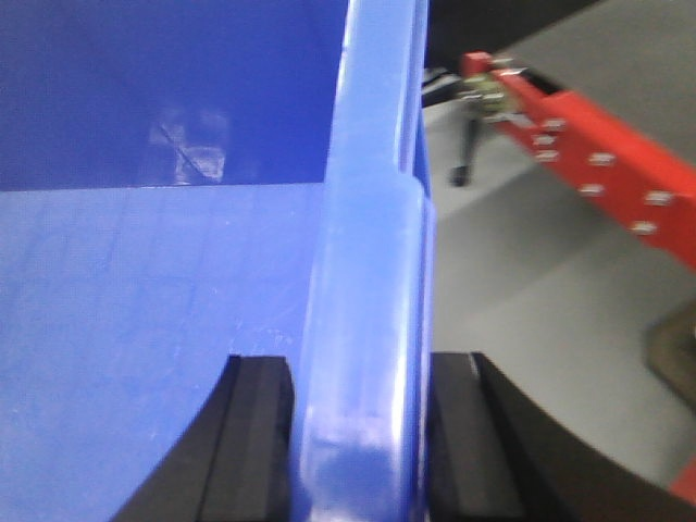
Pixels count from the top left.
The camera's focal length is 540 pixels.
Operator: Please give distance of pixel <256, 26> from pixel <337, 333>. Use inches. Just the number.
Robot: 6.9
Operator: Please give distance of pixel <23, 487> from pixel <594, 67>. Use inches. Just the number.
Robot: 30.5
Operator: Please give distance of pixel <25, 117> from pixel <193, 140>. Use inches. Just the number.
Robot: 3.7
